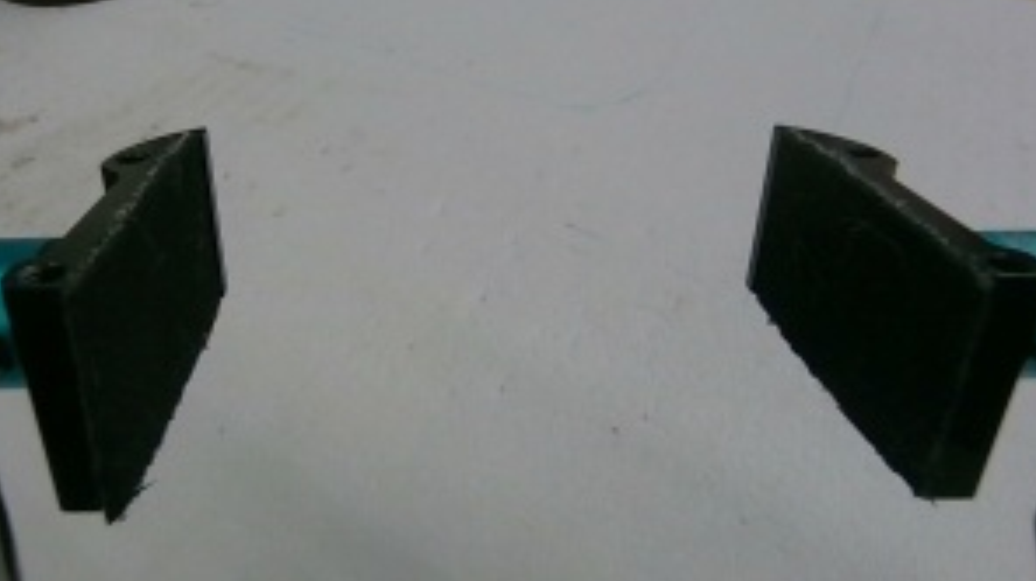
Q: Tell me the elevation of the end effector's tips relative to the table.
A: Around 3.6 in
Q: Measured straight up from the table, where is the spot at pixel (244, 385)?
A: Around 0.0 in
